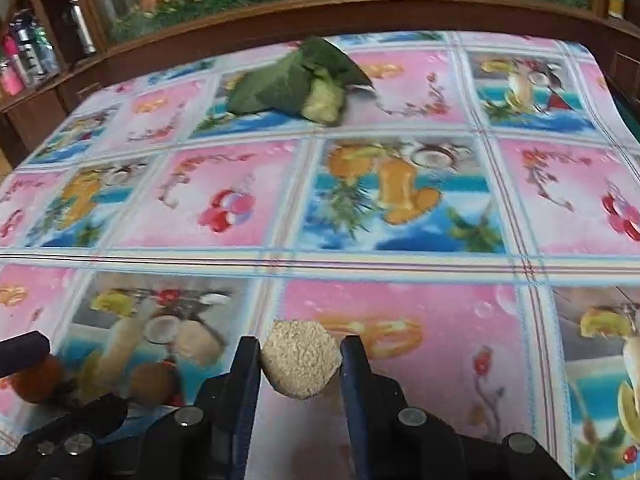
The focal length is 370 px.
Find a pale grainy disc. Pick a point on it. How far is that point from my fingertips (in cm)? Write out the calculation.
Where the fingertips would meet: at (300, 357), depth ≈ 12.9 cm
Pale grainy disc: at (300, 353), depth ≈ 11.6 cm
Forward = object depth − fingertip depth = 11.6 − 12.9 = -1.3 cm
Right of the fingertips ≈ 0.0 cm
Down from the fingertips ≈ -0.5 cm
Straight-line distance = √(forward² + right² + down²) = √((-1.3)² + 0.0² + (-0.5)²) = 1.4 cm
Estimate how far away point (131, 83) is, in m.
0.499
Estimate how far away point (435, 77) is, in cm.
33.0
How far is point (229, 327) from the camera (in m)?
0.190
